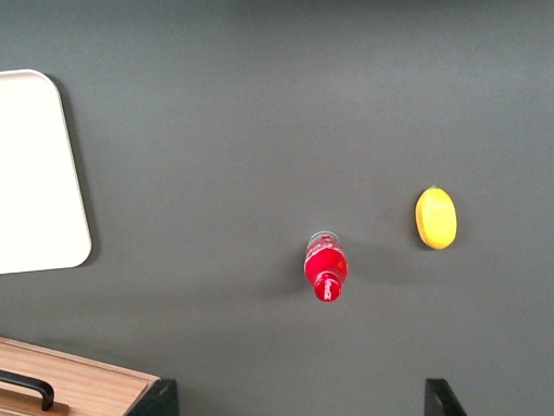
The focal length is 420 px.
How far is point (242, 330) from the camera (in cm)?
62.6
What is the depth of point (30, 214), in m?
0.577
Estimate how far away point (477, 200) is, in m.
0.598
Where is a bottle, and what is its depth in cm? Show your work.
Position in the image: (326, 266)
Opposite edges: (304, 266), (347, 266)
Span in pixels = 347 - 304 = 43 px
Real span ≈ 4.8 cm
Distance = focal length * real span / span in pixels = 420 * 4.8 / 43 = 46.9 cm
